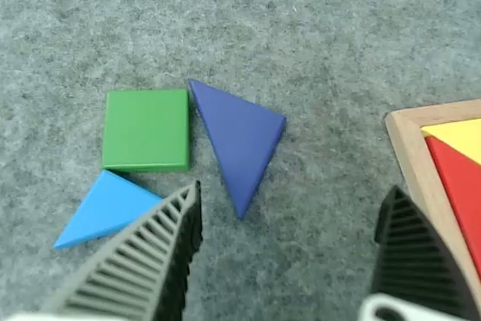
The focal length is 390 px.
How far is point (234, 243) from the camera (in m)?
0.15
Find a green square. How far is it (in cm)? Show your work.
Position in the image: (146, 129)
Opposite edges: (104, 130), (190, 130)
Size in pixels = 190 − 104 = 86 px
Physical size ≈ 3.5 cm
Distance from the camera = focal length × physical size / size in pixels = 390 × 3.5 / 86 = 15.9 cm
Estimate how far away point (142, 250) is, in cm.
9.7
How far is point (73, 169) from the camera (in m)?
0.16
